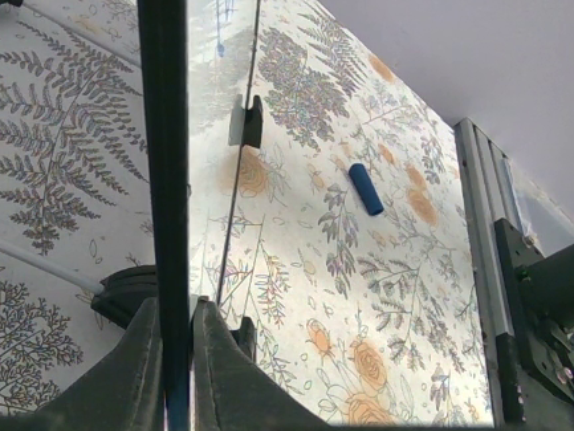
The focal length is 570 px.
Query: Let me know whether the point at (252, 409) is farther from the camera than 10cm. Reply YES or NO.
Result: NO
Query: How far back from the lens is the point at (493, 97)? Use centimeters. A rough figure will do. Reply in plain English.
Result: The distance from the camera to the point at (493, 97) is 77cm.
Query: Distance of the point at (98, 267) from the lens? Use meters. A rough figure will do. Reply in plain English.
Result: The camera is separated from the point at (98, 267) by 0.24m.
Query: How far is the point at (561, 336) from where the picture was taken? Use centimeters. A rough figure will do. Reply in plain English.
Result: In this image, the depth of the point at (561, 336) is roughly 52cm.
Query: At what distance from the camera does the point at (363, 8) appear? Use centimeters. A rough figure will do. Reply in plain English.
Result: The point at (363, 8) has a depth from the camera of 72cm.
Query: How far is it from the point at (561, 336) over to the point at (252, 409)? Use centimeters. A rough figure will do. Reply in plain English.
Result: The real-world distance between the point at (561, 336) and the point at (252, 409) is approximately 51cm.
